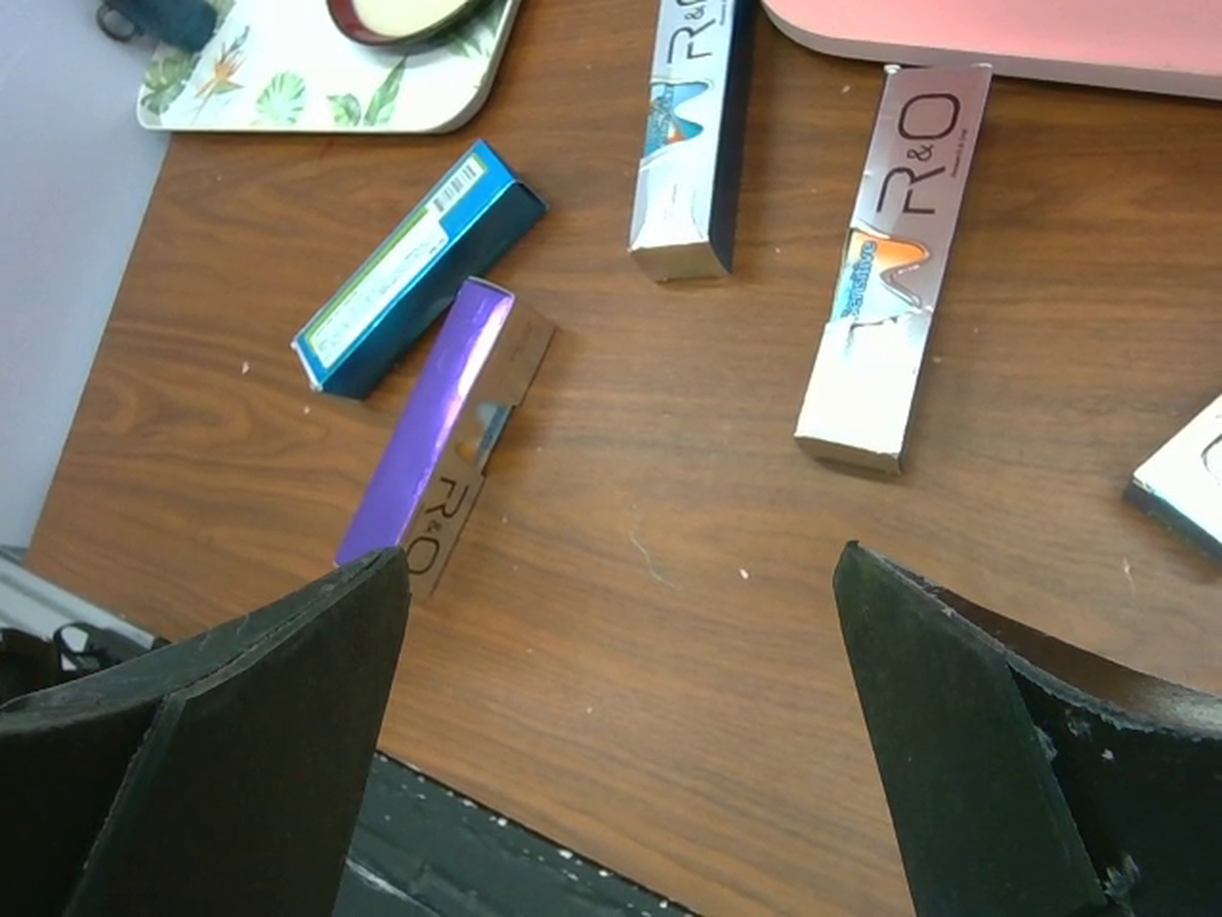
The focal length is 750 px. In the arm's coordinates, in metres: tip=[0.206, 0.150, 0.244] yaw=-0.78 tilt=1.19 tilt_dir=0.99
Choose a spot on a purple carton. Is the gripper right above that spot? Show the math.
Purple carton: pixel (417, 501)
Where the gripper would land: (847, 627)
Gap right in the image ≈ -0.222 m
Gap up in the image ≈ 0.073 m
Image right, in the arm's axes = (cos(yaw), sin(yaw)) = (cos(-0.78), sin(-0.78)) = (0.711, -0.703)
Image up, in the arm's axes = (-sin(yaw), cos(yaw)) = (0.703, 0.711)
Move = gap right × image right + gap up × image up = -0.222 × (0.711, -0.703) + 0.073 × (0.703, 0.711) = (-0.107, 0.208) m
New position = tip + move = (0.206, 0.150) + (-0.107, 0.208) = (0.099, 0.358) m
Length of the move = √((-0.107)² + 0.208²) = 0.234 m
Lined up (within 0.02 m)? 0.234 ≥ 0.02, so no
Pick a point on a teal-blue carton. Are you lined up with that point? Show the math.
Teal-blue carton: pixel (482, 209)
Where the gripper would land: (847, 627)
Gap right in the image ≈ -0.190 m
Gap up in the image ≈ 0.253 m
Image right, in the arm's axes = (cos(yaw), sin(yaw)) = (cos(-0.78), sin(-0.78)) = (0.711, -0.703)
Image up, in the arm's axes = (-sin(yaw), cos(yaw)) = (0.703, 0.711)
Move = gap right × image right + gap up × image up = -0.190 × (0.711, -0.703) + 0.253 × (0.703, 0.711) = (0.043, 0.313) m
New position = tip + move = (0.206, 0.150) + (0.043, 0.313) = (0.249, 0.463) m
Length of the move = √(0.043² + 0.313²) = 0.316 m
Lined up (within 0.02 m)? 0.316 ≥ 0.02, so no
